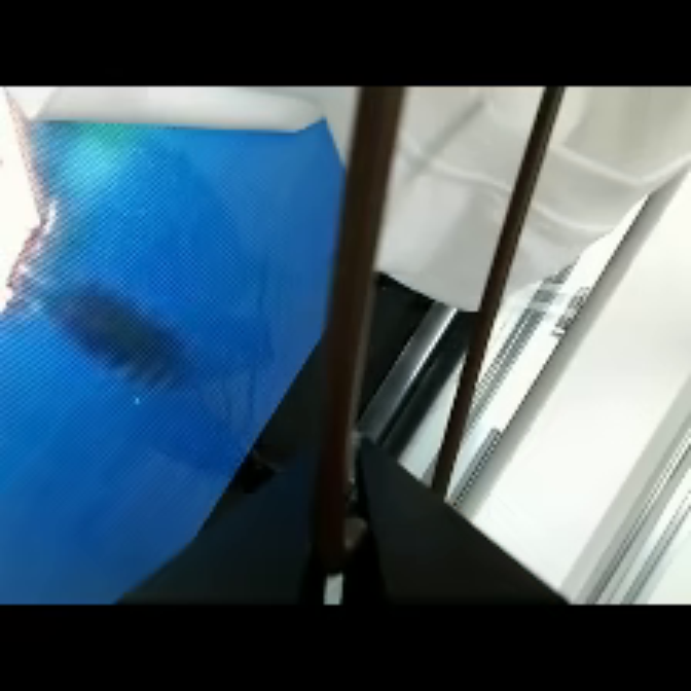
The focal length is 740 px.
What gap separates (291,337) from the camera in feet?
1.01

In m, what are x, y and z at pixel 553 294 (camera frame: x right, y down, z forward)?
(0.105, -0.028, 0.336)

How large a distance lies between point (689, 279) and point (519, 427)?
0.354 ft

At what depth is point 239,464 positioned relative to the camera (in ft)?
1.01

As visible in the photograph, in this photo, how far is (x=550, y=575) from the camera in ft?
1.14

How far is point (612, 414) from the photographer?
34.7cm

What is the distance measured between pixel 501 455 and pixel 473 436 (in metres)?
0.02

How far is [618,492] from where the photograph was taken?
0.35 metres

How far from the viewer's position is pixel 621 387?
13.63 inches

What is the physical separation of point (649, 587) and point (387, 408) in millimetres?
157

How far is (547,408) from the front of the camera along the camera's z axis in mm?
339

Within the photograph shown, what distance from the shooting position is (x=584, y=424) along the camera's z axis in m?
0.34

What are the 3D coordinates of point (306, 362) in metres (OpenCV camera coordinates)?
(-0.006, 0.002, 0.312)

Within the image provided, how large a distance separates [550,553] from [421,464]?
0.258 feet

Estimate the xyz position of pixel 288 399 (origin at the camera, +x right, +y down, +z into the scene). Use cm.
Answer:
(-1.4, 1.8, 31.3)

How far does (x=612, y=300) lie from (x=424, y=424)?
105 mm

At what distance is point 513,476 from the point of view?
0.34 meters

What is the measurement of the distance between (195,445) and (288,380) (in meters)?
0.05
